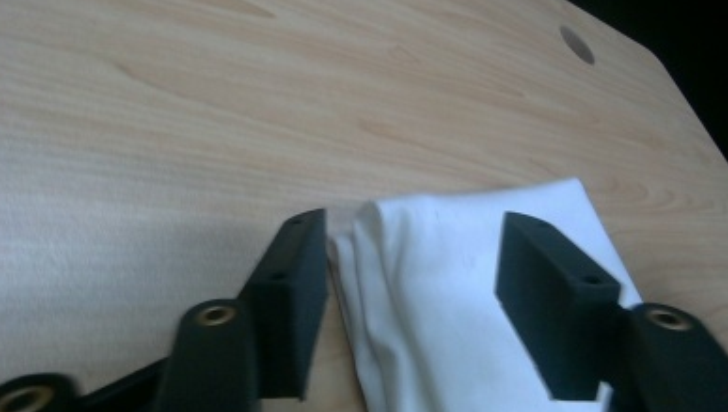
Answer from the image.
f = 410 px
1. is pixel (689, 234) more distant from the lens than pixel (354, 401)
yes
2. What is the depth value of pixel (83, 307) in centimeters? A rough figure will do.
10 cm
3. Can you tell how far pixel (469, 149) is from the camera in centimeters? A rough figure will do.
21 cm
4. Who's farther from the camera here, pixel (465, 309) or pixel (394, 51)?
pixel (394, 51)
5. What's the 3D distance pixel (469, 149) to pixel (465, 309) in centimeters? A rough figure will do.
11 cm
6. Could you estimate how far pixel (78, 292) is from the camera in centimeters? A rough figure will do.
10 cm
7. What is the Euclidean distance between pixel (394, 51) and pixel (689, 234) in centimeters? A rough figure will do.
28 cm
